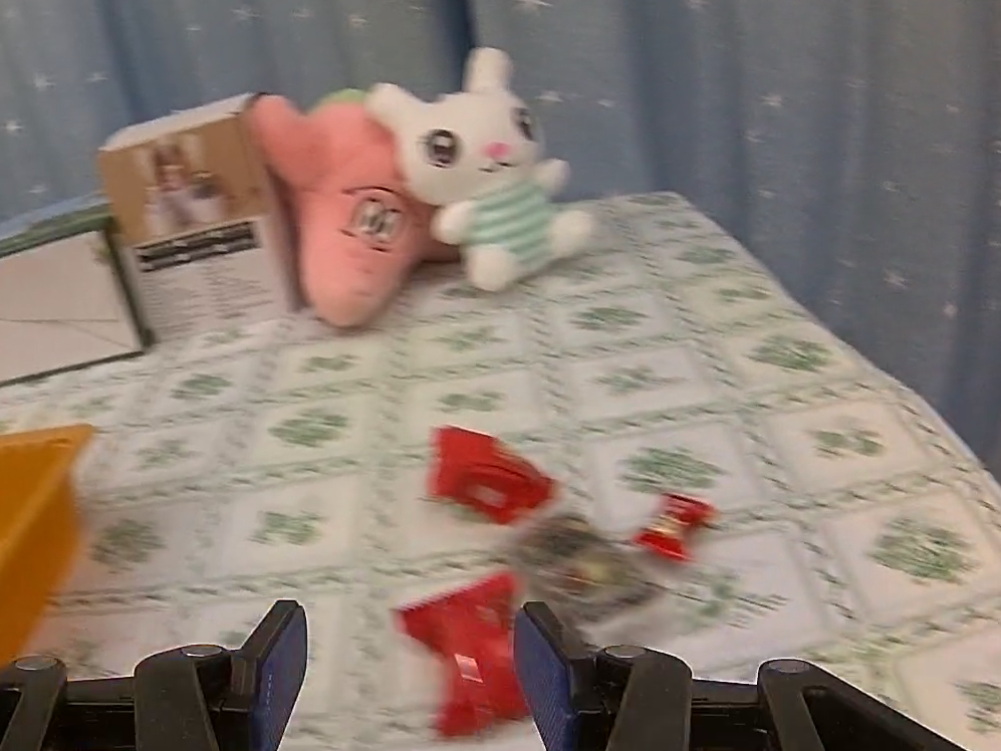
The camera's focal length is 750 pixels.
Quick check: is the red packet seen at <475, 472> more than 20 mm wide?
yes

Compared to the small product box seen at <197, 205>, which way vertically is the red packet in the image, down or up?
down

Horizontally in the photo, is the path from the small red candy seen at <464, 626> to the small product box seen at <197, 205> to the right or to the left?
left

